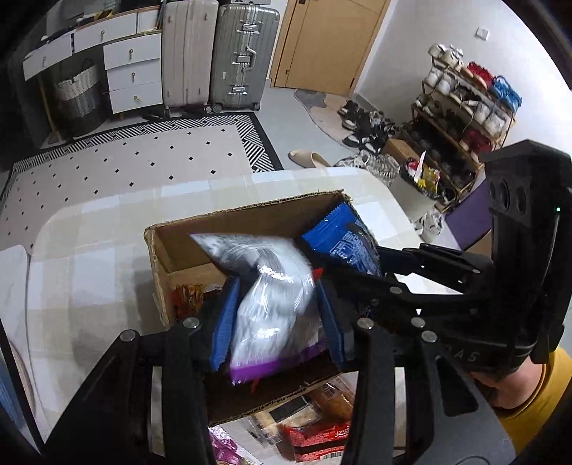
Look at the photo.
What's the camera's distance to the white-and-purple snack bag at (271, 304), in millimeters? about 91 mm
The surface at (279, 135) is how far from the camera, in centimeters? about 151.8 cm
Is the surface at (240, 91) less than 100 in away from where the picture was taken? yes
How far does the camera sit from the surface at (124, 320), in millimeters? about 206 mm
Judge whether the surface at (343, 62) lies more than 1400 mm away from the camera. yes
